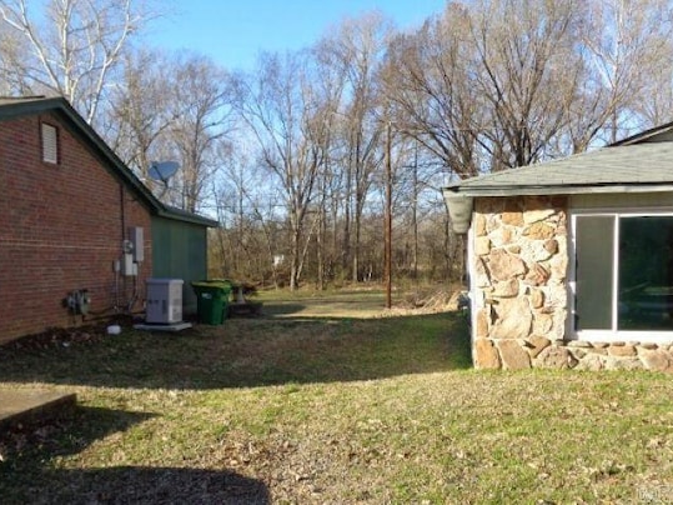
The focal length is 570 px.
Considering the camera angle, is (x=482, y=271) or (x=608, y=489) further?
(x=482, y=271)

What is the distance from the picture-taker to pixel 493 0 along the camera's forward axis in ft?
73.0

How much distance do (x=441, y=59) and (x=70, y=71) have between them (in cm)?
1558

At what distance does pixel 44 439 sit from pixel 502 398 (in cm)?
412

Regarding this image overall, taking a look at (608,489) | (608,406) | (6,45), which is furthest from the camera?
(6,45)

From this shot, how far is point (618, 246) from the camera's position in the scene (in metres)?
6.96

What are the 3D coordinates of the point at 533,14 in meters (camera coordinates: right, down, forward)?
(7.58, -9.14, 21.97)

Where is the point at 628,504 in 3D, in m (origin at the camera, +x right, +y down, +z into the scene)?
(1.69, 1.46, 3.30)

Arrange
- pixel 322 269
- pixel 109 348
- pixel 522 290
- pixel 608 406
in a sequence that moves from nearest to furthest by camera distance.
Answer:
pixel 608 406, pixel 522 290, pixel 109 348, pixel 322 269

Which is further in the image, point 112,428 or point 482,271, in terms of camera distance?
point 482,271

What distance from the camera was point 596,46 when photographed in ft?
74.0

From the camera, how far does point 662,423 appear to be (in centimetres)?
477

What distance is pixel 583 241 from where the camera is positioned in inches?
277

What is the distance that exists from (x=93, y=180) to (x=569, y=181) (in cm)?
841

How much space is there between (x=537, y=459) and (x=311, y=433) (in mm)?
1788

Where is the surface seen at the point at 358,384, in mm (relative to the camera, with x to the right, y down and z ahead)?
(266, 1558, 6783)

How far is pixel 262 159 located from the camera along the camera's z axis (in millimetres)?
31557

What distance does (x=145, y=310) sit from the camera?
11.7 meters

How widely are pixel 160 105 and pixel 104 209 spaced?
805 inches

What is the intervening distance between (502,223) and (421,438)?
3.61m

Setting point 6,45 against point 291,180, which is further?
point 291,180

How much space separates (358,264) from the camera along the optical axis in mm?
30583

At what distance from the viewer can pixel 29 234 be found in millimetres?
8922
